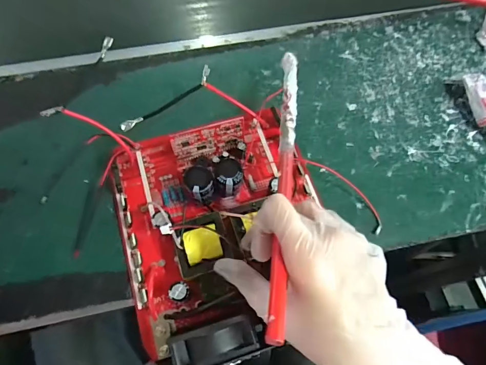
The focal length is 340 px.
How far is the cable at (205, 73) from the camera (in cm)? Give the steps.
Opposite edges: (123, 131), (210, 71)
Real span ≈ 9.5 cm
Span in pixels = sqrt((210 - 123)^2 + (131 - 71)^2) = 106 px
Depth = focal length * real span / span in pixels = 340 * 9.5 / 106 = 30.5 cm
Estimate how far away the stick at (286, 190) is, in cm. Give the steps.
Opposite edges: (292, 53), (274, 346)
Real span ≈ 21.3 cm
Span in pixels = sqrt((292 - 274)^2 + (346 - 53)^2) = 294 px
Depth = focal length * real span / span in pixels = 340 * 21.3 / 294 = 24.6 cm
